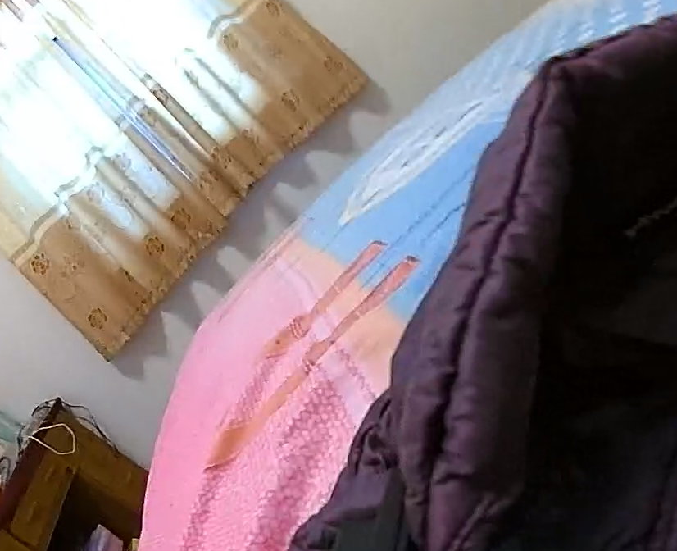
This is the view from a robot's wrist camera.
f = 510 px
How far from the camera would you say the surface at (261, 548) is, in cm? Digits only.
31
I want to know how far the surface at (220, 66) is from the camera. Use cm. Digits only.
173
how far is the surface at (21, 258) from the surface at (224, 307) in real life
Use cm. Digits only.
116
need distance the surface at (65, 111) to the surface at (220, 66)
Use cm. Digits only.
61
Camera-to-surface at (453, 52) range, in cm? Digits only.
192
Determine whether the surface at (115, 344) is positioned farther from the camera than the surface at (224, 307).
yes
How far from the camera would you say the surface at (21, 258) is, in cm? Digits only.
170
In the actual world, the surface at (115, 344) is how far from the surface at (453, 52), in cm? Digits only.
176
